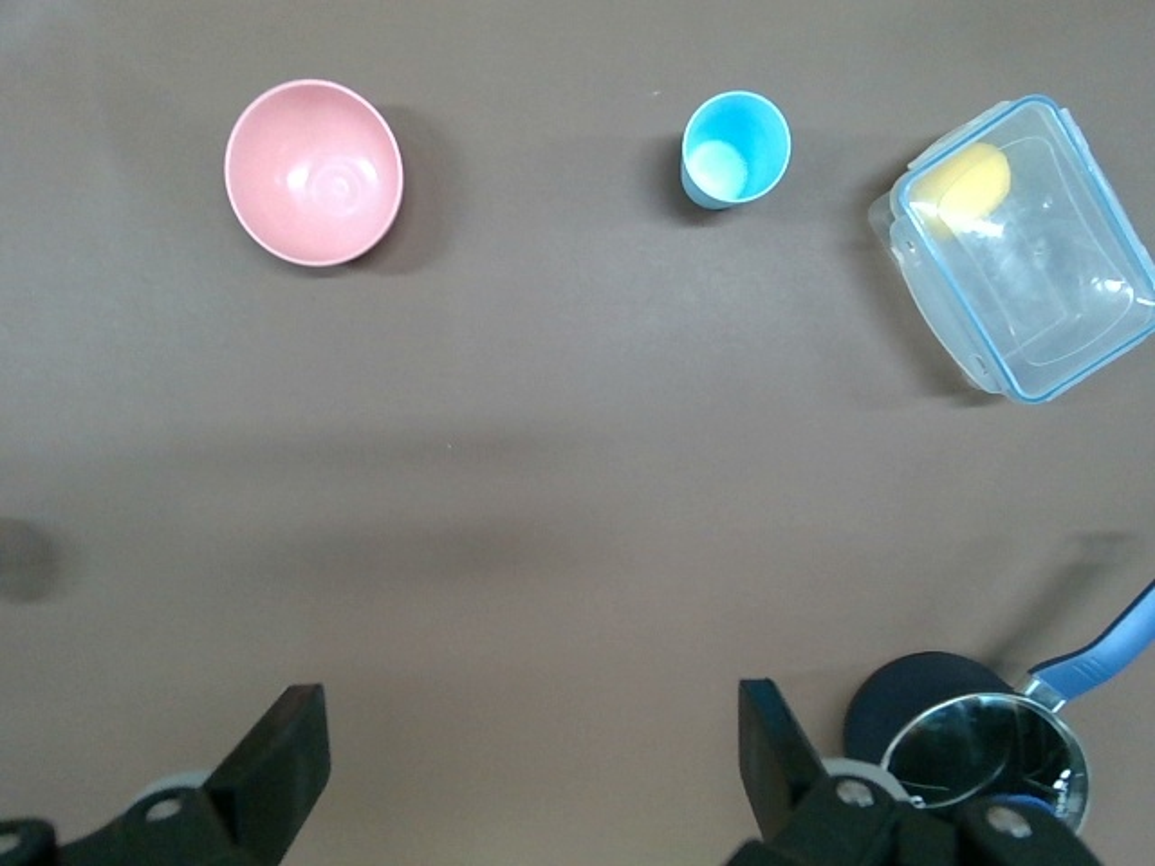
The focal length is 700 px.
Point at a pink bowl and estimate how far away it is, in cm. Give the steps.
Position in the image: (311, 172)
Edges: (314, 80), (314, 266)
Size in pixels = 266 - 80 = 186 px
Actual size ≈ 13.7 cm
Depth = focal length × actual size / size in pixels = 700 × 13.7 / 186 = 51.6 cm
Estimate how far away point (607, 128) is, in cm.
56.1
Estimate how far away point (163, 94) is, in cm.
56.1
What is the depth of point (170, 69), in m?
0.56
